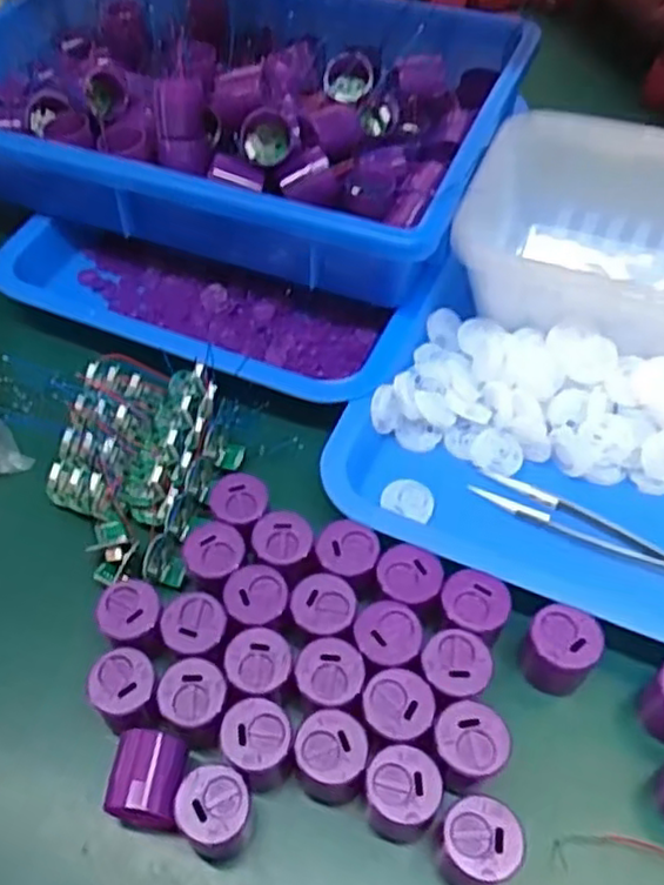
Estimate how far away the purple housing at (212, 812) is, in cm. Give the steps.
Opposite edges: (212, 763), (212, 861)
Real size ≈ 3.8 cm
Apparent size = 861 − 763 = 98 px
Focal length ≈ 780 px
Depth = focal length × real size / apparent size = 780 × 3.8 / 98 = 30.2 cm
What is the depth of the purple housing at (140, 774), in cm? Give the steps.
Opposite edges: (155, 728), (137, 829)
Real size ≈ 4.1 cm
Apparent size = √((155 − 137)² + (829 − 728)²) = 103 px
Depth = focal length × real size / apparent size = 780 × 4.1 / 103 = 31.0 cm
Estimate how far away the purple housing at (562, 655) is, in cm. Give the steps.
Opposite edges: (578, 610), (545, 693)
Real size ≈ 3.8 cm
Apparent size = √((578 − 545)² + (693 − 610)²) = 89 px
Depth = focal length × real size / apparent size = 780 × 3.8 / 89 = 33.3 cm
